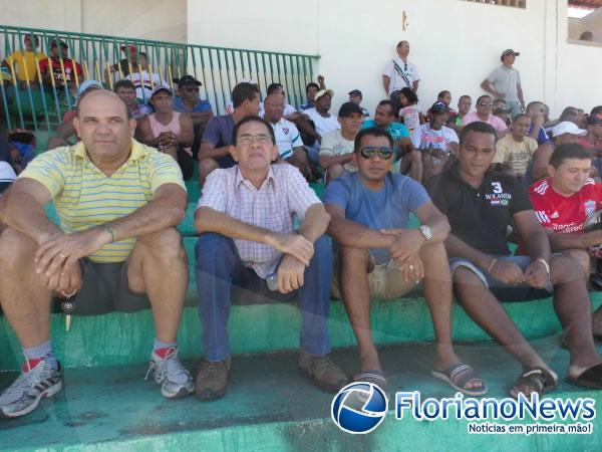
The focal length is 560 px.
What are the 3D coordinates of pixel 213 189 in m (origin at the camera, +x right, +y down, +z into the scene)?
(-0.39, -0.16, 2.51)

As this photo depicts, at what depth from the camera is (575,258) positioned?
2904mm

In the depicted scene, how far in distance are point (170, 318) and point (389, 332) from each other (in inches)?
49.1

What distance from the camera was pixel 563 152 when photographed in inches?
125

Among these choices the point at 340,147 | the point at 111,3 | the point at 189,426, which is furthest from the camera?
the point at 111,3

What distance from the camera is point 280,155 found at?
16.4ft

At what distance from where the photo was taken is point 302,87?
758cm

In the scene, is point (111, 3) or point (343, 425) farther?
point (111, 3)

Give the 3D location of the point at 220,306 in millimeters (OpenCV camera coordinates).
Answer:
(-323, 323, 2232)

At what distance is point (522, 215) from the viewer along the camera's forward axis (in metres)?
2.99

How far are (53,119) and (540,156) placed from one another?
4.75 m

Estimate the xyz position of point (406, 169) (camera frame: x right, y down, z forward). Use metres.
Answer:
(1.00, -0.54, 5.29)

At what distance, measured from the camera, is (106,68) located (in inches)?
255

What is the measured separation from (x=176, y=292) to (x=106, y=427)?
1.80ft

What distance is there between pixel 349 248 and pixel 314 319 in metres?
0.35

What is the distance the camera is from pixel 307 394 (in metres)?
2.27

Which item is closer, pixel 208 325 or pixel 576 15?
pixel 208 325

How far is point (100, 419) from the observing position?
79.3 inches

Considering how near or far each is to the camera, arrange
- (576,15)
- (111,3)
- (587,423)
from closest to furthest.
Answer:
(587,423)
(111,3)
(576,15)

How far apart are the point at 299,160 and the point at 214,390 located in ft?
10.7

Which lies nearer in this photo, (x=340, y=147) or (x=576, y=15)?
(x=340, y=147)

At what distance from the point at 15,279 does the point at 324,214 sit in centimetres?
125

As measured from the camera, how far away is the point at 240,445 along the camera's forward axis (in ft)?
6.42
